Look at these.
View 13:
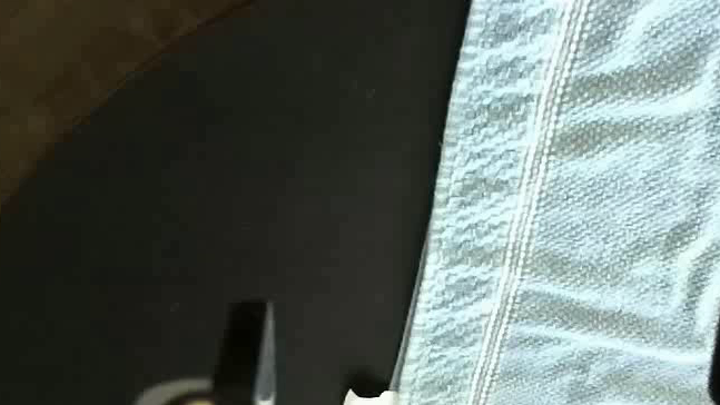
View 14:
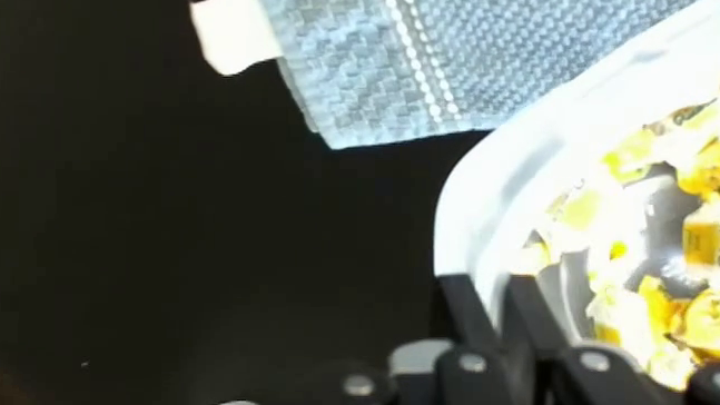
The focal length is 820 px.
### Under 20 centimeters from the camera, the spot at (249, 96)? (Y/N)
N

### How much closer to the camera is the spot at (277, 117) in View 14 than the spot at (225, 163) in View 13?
12.7 centimeters

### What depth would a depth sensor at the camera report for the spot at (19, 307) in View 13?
57.3 centimeters

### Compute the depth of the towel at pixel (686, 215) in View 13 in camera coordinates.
54.0 centimeters

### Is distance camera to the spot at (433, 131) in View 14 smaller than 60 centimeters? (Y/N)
Y

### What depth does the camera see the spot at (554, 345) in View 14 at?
14.2 centimeters

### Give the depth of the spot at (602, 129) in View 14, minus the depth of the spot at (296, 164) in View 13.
-35.2 centimeters

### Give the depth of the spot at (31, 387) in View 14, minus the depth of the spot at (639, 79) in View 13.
14.9 centimeters

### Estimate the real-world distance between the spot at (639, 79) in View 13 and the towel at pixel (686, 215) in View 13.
10.5 centimeters

